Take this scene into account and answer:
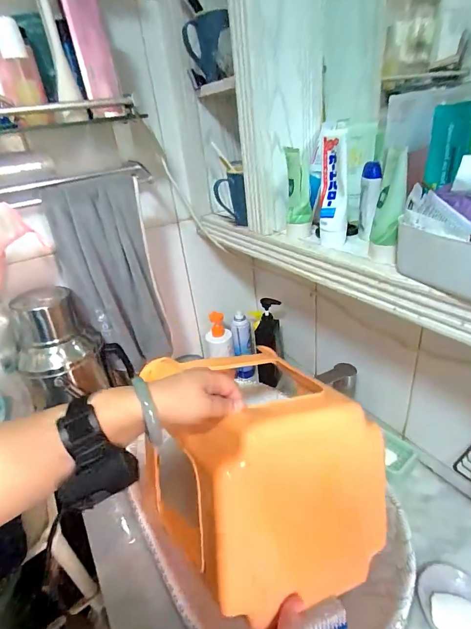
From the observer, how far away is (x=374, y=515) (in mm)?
440

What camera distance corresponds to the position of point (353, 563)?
425 mm

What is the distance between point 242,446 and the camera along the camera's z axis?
36.7 centimetres

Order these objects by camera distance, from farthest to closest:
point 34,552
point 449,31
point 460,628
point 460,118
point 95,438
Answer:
point 449,31 → point 34,552 → point 460,628 → point 460,118 → point 95,438

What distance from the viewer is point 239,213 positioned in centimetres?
67.5

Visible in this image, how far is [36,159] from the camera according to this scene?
2.026ft

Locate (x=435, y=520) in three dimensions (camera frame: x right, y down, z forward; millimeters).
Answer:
(346, 355, 607)

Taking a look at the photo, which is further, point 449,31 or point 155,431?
point 449,31

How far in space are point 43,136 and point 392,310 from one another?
2.279 ft

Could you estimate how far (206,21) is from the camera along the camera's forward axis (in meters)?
0.576

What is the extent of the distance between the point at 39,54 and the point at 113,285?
0.392 metres

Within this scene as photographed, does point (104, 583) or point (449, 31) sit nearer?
point (104, 583)

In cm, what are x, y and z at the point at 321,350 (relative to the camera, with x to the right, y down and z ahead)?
(18.9, 7.9, 77.6)

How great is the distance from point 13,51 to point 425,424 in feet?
3.018

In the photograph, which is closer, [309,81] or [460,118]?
[460,118]

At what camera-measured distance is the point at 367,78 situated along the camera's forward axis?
776 mm

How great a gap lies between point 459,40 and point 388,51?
58.6 cm

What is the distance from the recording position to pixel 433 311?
15.33 inches

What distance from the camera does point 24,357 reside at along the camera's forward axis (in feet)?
1.982

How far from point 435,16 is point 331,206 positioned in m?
1.048

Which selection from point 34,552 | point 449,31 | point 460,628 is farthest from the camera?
point 449,31

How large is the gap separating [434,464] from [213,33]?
86.3cm

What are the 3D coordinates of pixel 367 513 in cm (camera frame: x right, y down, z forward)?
(16.3, 24.7, 43.6)
